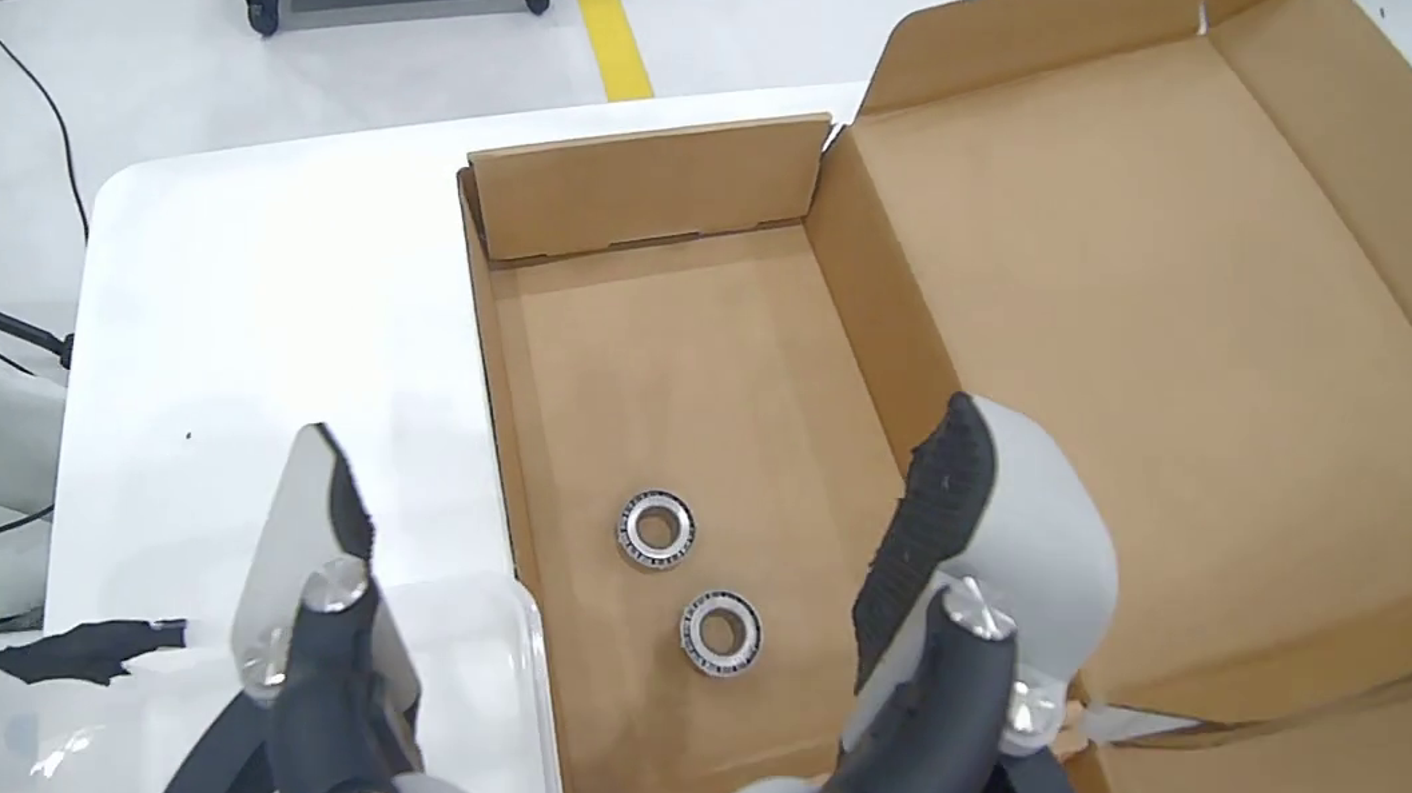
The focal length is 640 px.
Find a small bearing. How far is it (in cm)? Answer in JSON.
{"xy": [719, 602], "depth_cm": 29.5}
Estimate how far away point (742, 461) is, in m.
0.337
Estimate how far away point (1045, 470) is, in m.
0.087
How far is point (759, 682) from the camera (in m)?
0.293
